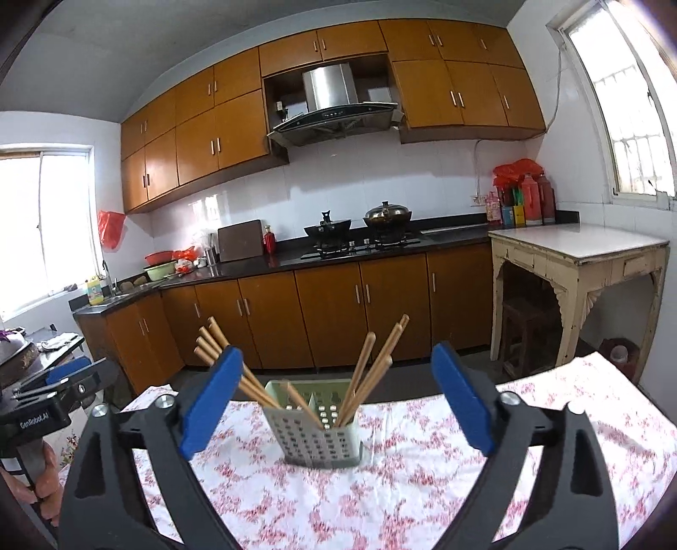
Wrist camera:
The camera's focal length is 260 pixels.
From where this photo was taken, how far away is pixel (421, 196)? Measure in m. 1.83 m
Depth comparison between pixel (400, 457) and pixel (438, 326): which is farther? pixel (438, 326)
So is pixel (540, 191) further from the camera than 3 m, would you say? no
the depth at pixel (169, 121)? Measure in m. 1.55 m
